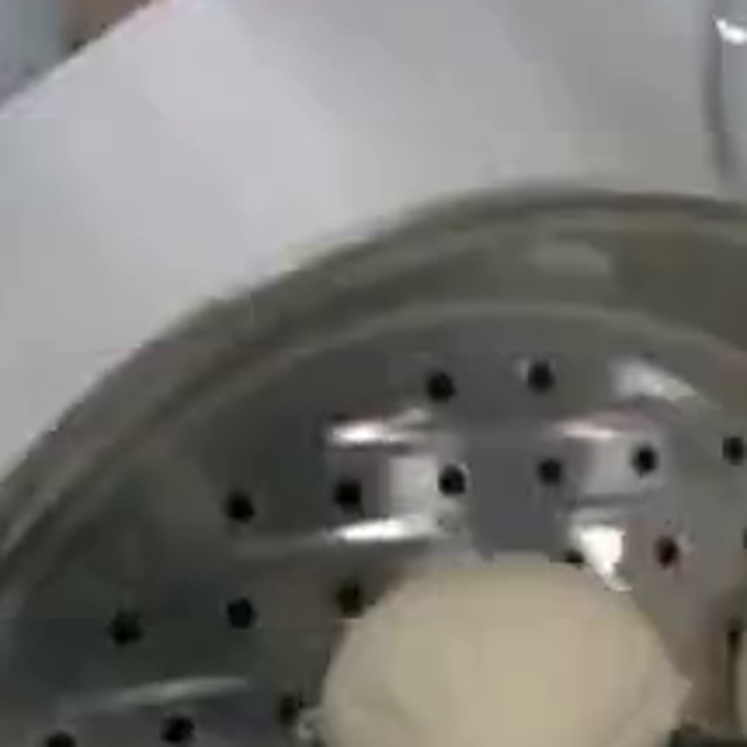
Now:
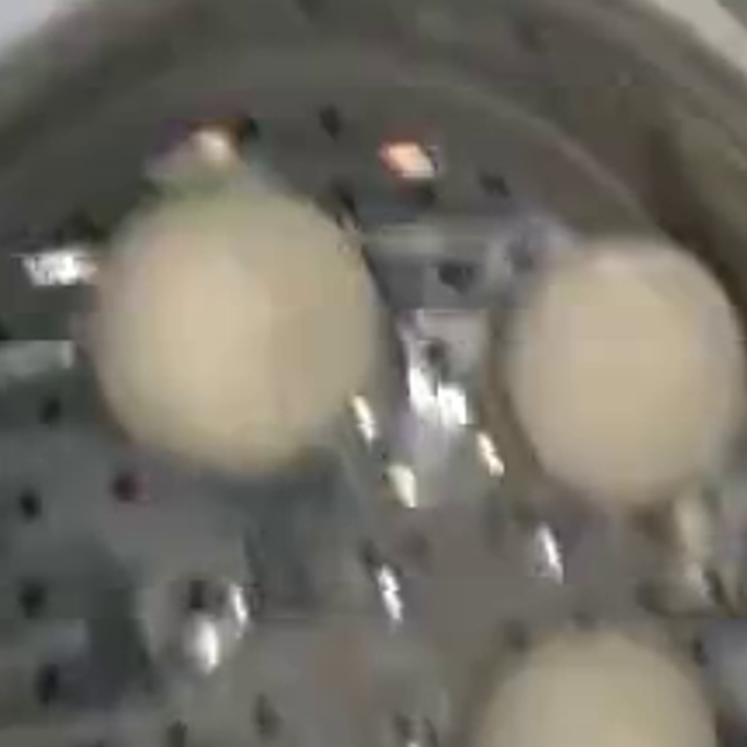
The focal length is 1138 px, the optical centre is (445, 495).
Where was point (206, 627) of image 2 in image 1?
out of view
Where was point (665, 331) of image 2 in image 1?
out of view
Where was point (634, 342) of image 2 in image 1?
out of view
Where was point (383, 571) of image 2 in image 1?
out of view
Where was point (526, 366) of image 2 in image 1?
out of view
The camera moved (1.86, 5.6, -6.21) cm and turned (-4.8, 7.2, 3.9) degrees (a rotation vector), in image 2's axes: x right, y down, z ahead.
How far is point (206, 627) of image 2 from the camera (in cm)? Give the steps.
Match in image 1: out of view, so can't triangulate
Depth by eye ≈ 31.3 cm
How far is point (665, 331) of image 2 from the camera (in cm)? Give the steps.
Match in image 1: out of view, so can't triangulate
Depth by eye ≈ 30.8 cm
